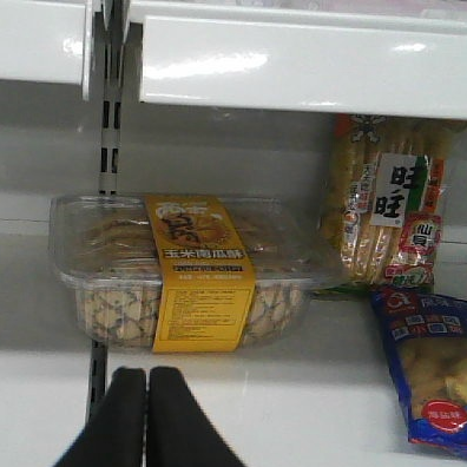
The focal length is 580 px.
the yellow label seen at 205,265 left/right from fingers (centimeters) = 5 right
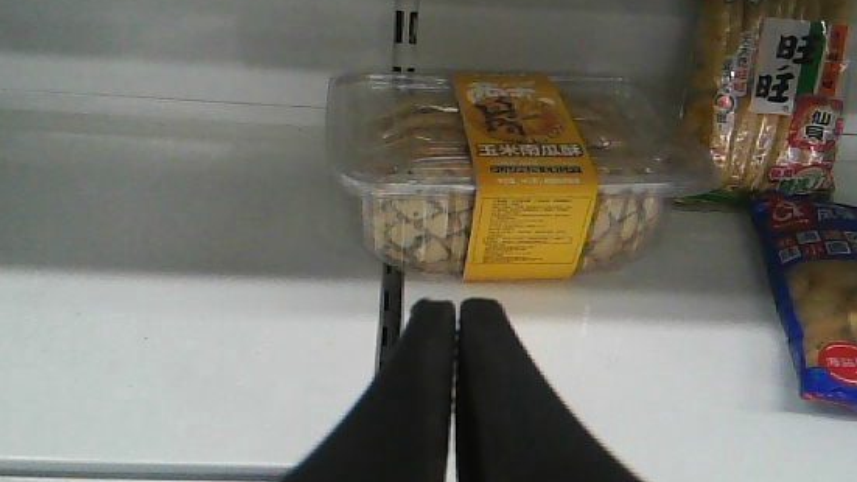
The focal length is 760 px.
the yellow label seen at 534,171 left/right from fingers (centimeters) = 5 right
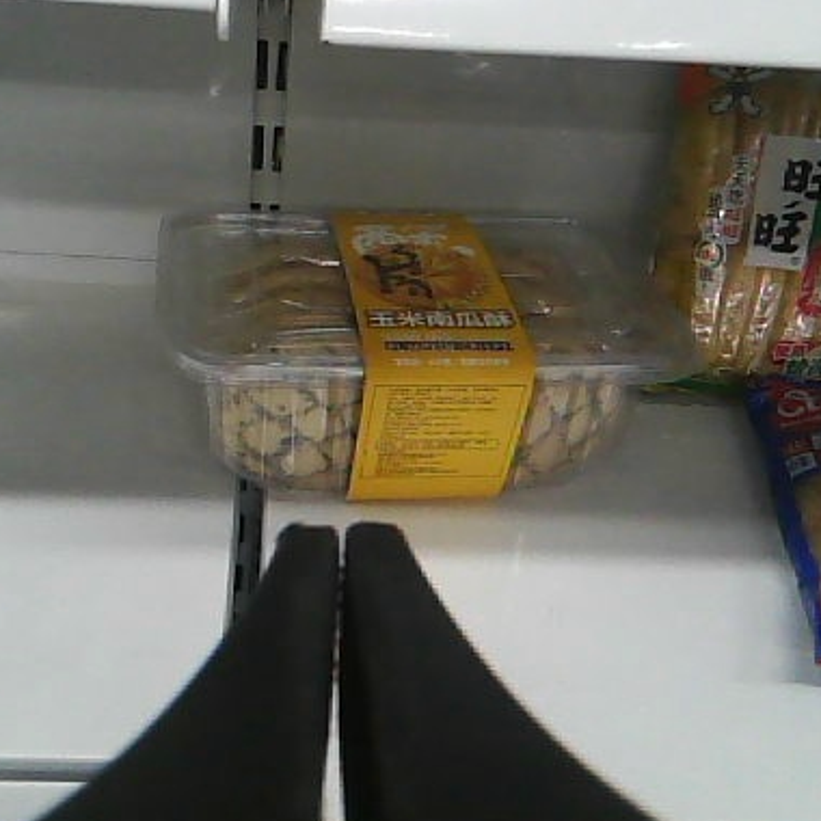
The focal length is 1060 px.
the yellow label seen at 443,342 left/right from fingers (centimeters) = 4 right
